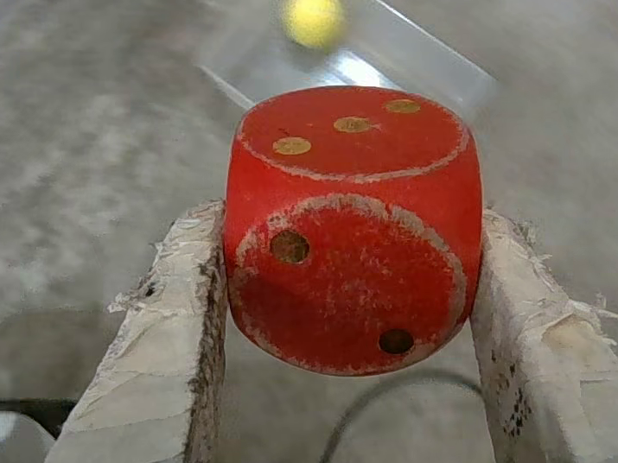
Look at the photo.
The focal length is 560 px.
The point at (153, 44) lies at roughly 27.2 inches from the camera.
The estimated depth of the point at (269, 451) from the camera is 23.4 inches.
The z-distance from the camera to the point at (437, 47) is 23.6 inches.
The point at (169, 108) is at a depth of 26.6 inches.
The photo places the point at (15, 380) at a depth of 24.5 inches.
The point at (259, 76) is at a depth of 26.7 inches.
In camera coordinates, the point at (180, 117) has a depth of 26.4 inches.
